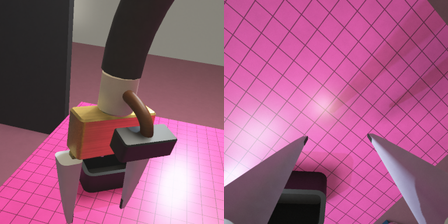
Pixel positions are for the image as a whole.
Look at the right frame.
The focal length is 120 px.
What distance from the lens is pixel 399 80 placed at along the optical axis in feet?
0.56

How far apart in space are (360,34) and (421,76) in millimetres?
107

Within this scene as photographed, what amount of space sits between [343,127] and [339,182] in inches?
3.90

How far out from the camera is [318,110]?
173 mm

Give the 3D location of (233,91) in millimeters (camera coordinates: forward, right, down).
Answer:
(162, -141, -29)

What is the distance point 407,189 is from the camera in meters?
0.07

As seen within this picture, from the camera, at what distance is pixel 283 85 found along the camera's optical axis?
16.4 centimetres

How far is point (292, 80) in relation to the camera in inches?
6.42

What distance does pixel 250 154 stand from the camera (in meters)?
0.18

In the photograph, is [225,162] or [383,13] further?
[225,162]

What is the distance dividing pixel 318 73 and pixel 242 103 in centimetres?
11.6

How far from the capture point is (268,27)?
5.85 inches

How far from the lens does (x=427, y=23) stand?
6.18 inches

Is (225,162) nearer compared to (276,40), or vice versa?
(276,40)

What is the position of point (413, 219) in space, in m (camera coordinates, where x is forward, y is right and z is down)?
(1.197, 0.792, 1.099)

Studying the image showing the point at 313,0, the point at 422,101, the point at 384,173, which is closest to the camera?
the point at 313,0

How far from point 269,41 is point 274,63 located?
0.03 m

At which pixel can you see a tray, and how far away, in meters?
(302, 203), 0.201 meters
